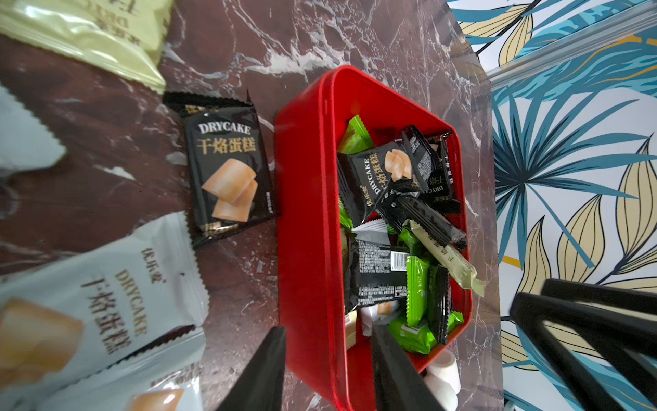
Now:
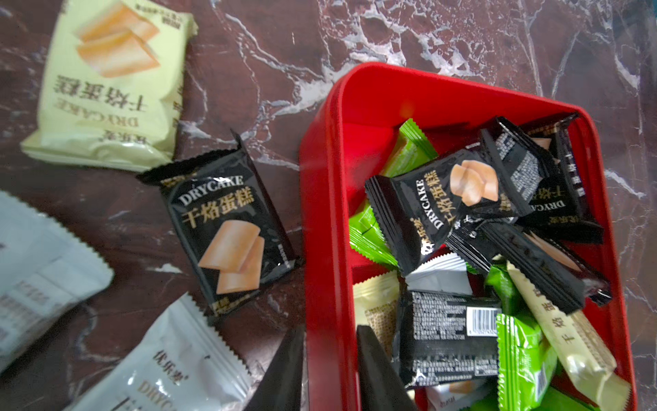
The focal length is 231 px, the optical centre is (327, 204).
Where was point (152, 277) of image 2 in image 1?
[99, 176]
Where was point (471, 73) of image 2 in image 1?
hidden
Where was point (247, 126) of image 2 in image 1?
[220, 68]
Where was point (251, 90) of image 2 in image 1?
[228, 38]
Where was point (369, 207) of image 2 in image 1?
hidden
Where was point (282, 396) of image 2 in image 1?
on the gripper
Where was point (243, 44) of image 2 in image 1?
out of view
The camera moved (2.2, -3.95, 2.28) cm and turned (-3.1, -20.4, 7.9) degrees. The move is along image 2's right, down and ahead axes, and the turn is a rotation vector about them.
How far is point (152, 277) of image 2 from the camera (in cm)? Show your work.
Match in image 1: (99, 176)
Lens distortion: small
Corrected for the turn = (99, 176) rotated by (3.1, 20.4, -7.9) degrees = (220, 191)
Parallax in y = 191 - 277 = -86 px
Pixels from centre = 191 - 204 = -13 px
Depth = (focal length × move down - pixels from centre × move ahead) / parallax = (231 × (-3.95) - (-13) × 2.28) / (-86) = (-912.45 - (-29.64)) / (-86) = -882.81 / (-86) = 10.3 cm
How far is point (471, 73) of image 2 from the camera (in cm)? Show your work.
Match in image 1: hidden, so can't triangulate
Depth by eye ≈ 20.1 cm
